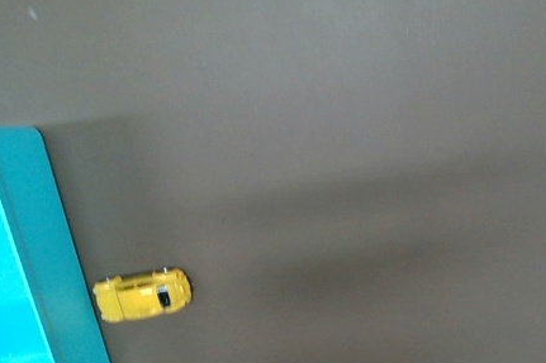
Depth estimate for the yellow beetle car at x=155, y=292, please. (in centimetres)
That's 53.2 centimetres.
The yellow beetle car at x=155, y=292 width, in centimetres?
roughly 5.0 centimetres
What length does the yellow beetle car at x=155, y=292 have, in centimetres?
close to 10.6 centimetres
